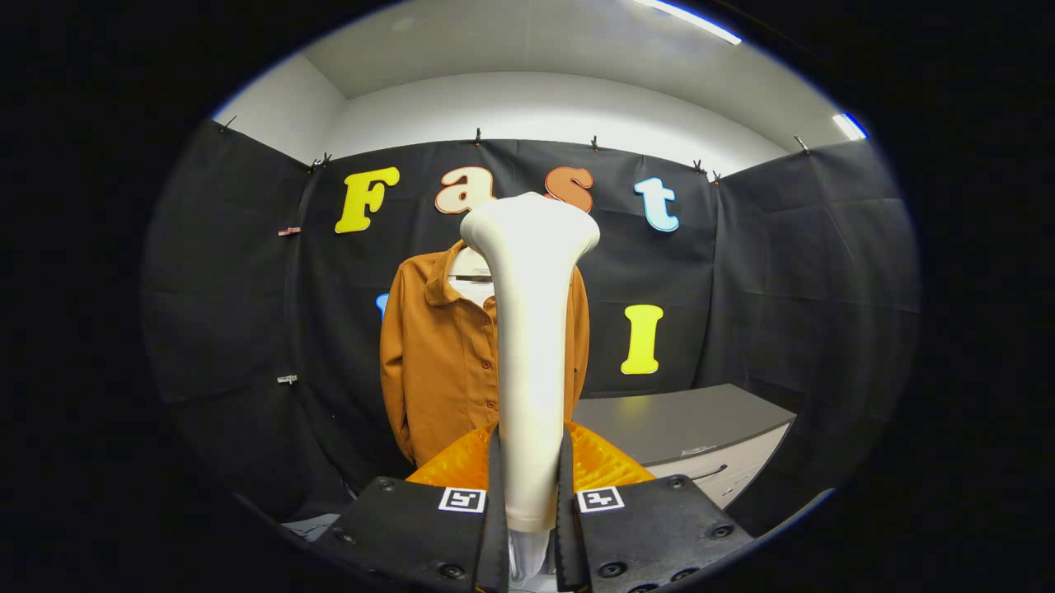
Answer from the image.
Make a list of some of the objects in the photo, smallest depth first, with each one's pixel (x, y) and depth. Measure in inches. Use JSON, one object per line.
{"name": "gray drawer cabinet", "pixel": [721, 437], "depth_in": 14.3}
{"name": "brown shirt", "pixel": [438, 356], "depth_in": 19.9}
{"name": "yellow letter", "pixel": [364, 189], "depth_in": 34.2}
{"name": "yellow letter", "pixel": [477, 189], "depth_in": 35.5}
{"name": "orange letter", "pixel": [569, 185], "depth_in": 36.8}
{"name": "blue letter", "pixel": [655, 196], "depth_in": 37.4}
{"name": "yellow letter", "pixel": [644, 319], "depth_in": 38.0}

